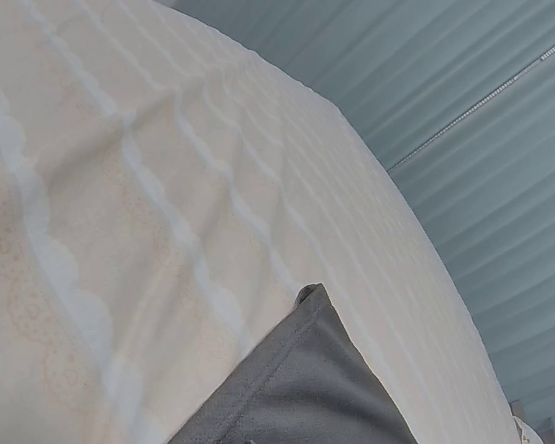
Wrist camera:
Measured in 3D, the distance from the spot at pixel [371, 42] to the spot at pixel [307, 89] is 74.6 centimeters.
Measured in 3D, the distance from the spot at pixel [118, 238] to the spot at pixel [87, 305] is 4.2 centimeters.
Measured in 3D, the distance from the spot at pixel [350, 372] to the spot at pixel [26, 271] is 20.3 centimeters.
In this photo, of the spot at pixel [307, 89] and the spot at pixel [15, 312], the more distant one is the spot at pixel [307, 89].
Looking through the camera, the spot at pixel [87, 305] is about 10.9 centimeters away.
The depth of the spot at pixel [26, 271] is 9.7 centimeters.
The distance between the lens and the spot at pixel [350, 372] is 20.6 centimeters.
